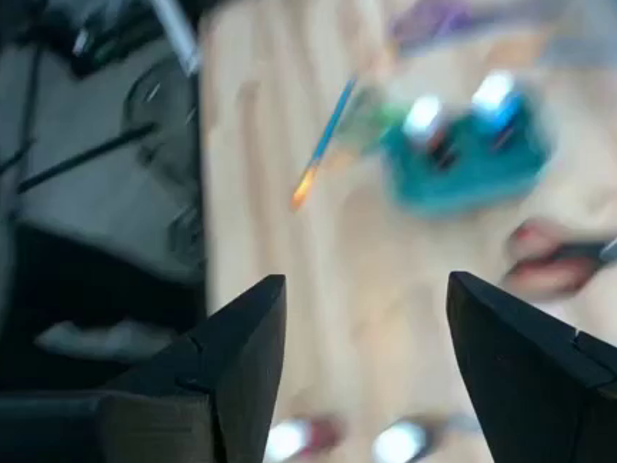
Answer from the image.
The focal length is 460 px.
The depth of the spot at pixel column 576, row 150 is 0.45 m.
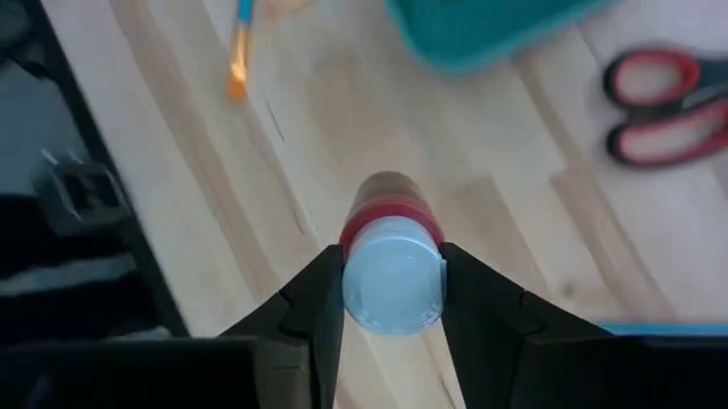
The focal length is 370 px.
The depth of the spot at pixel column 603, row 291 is 0.23 m.
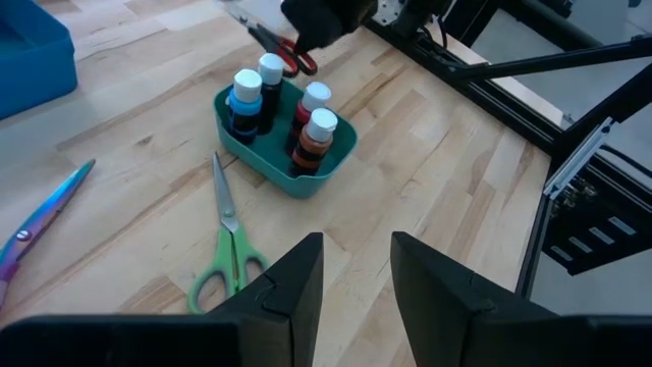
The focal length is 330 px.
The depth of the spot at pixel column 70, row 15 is 0.43 m.
